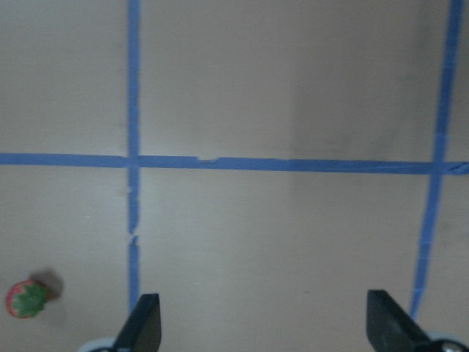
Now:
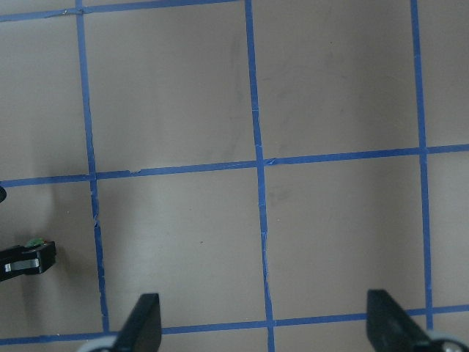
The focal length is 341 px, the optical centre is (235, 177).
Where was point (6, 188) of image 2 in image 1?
out of view
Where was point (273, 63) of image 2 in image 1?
out of view
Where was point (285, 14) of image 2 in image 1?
out of view
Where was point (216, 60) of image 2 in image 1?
out of view
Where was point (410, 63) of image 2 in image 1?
out of view
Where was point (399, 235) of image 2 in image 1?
out of view
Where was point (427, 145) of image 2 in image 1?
out of view
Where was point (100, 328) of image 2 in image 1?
out of view
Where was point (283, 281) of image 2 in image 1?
out of view
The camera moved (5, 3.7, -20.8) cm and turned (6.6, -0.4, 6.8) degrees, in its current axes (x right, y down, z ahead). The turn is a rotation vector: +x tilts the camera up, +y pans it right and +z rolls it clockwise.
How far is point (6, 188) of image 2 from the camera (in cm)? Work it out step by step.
In image 1: out of view, so can't triangulate
Depth ≈ 49.4 cm
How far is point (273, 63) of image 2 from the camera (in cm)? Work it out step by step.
In image 1: out of view, so can't triangulate
Depth ≈ 48.4 cm
